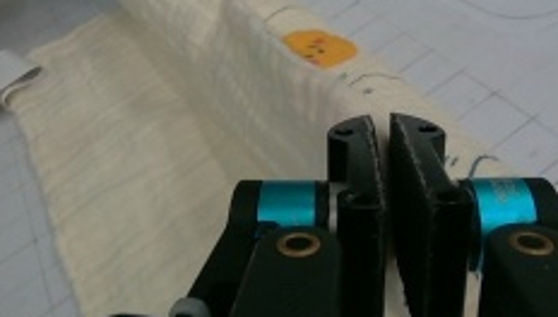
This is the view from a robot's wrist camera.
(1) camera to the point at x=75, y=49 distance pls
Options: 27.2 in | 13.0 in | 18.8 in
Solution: 13.0 in
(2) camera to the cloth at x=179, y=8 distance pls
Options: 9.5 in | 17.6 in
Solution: 9.5 in
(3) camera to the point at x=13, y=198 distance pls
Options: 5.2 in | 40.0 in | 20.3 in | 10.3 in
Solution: 10.3 in
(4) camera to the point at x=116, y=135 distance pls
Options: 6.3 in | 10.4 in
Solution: 10.4 in
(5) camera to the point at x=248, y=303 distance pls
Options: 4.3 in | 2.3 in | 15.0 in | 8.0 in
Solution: 2.3 in
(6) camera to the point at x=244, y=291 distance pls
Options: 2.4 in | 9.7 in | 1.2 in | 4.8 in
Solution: 2.4 in
